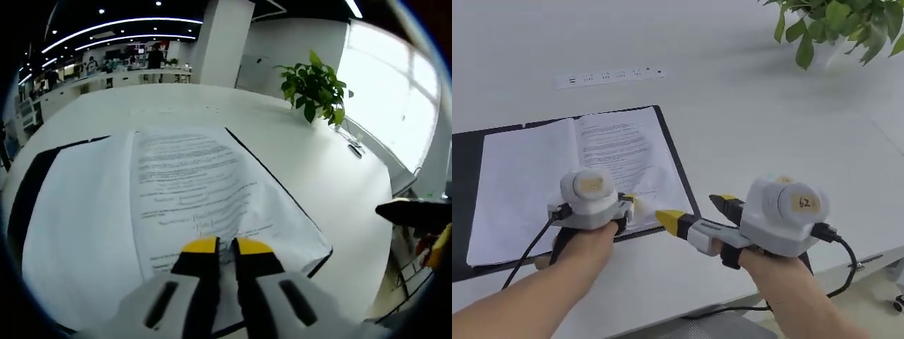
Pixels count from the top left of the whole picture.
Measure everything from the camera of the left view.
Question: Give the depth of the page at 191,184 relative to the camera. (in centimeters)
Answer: 16.5 centimeters

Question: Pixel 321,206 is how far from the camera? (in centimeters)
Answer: 19.6 centimeters

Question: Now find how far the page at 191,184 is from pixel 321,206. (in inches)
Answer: 7.7 inches

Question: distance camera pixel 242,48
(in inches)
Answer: 83.1 inches

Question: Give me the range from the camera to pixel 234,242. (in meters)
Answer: 0.101 meters

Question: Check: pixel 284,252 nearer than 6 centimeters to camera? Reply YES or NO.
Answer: NO

